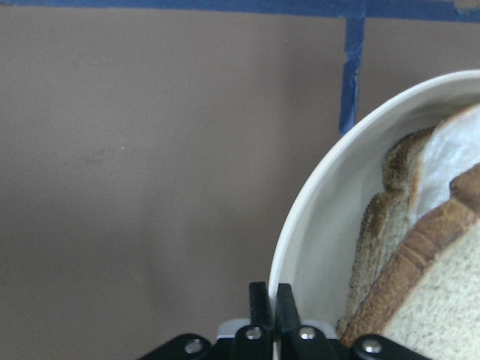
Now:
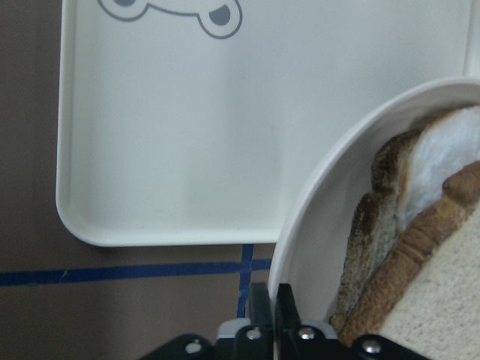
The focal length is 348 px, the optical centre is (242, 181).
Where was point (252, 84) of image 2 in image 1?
out of view
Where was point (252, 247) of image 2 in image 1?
out of view
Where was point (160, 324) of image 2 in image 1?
[215, 101]
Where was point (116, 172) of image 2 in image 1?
out of view
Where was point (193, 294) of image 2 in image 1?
[265, 52]
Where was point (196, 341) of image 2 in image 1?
on the gripper
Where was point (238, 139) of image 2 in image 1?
out of view
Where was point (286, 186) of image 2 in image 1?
out of view
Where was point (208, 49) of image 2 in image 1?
out of view
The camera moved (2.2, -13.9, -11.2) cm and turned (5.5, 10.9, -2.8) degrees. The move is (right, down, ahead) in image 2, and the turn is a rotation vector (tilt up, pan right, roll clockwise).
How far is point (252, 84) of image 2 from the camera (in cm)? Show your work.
In image 1: out of view, so can't triangulate
Estimated depth ~ 27.8 cm
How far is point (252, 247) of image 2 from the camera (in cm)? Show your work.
In image 1: out of view, so can't triangulate
Estimated depth ~ 29.8 cm
